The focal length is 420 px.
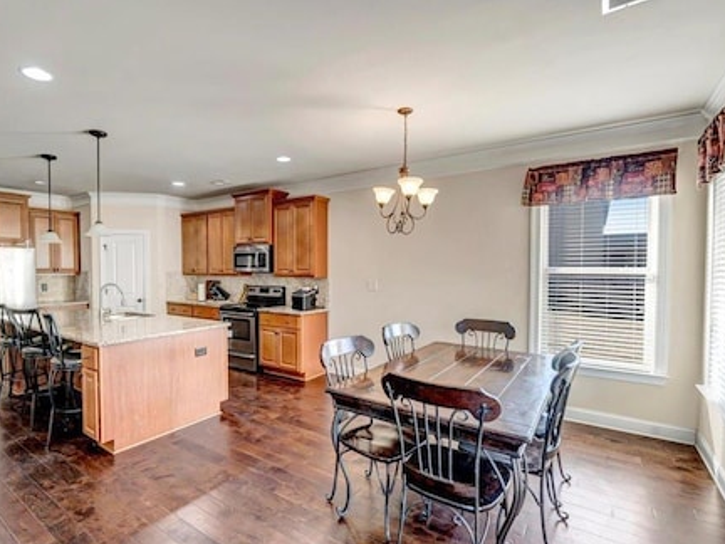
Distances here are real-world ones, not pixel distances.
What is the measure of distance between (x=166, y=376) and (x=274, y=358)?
1.92m

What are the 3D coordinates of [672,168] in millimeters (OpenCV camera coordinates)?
(2368, -798, 3438)

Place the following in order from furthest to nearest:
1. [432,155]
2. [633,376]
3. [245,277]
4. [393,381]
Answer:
[245,277] > [432,155] > [633,376] > [393,381]

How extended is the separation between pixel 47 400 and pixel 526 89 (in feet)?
16.9

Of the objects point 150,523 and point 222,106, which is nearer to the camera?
point 150,523

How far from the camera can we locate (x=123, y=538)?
2.06m

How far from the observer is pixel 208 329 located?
3.74 meters

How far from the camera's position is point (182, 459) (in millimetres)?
2948

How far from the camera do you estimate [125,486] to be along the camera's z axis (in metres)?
2.56

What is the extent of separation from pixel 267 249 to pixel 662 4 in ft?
15.1

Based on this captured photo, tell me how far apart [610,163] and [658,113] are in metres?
0.46

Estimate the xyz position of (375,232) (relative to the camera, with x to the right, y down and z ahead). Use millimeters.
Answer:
(118, -470, 5002)

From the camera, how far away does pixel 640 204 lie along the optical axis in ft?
11.9

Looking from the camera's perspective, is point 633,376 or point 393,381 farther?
point 633,376

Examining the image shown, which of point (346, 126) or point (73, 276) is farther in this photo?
point (73, 276)

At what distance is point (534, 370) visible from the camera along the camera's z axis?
2.78m

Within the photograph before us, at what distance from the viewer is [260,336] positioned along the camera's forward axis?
5.33 m

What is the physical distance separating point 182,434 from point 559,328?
3451mm

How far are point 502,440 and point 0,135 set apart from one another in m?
4.37

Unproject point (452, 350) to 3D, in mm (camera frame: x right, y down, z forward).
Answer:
(687, 617, 3361)

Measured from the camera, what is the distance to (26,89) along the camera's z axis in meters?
2.47

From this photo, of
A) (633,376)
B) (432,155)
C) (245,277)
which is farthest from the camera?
(245,277)

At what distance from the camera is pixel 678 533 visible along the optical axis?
2.33 meters
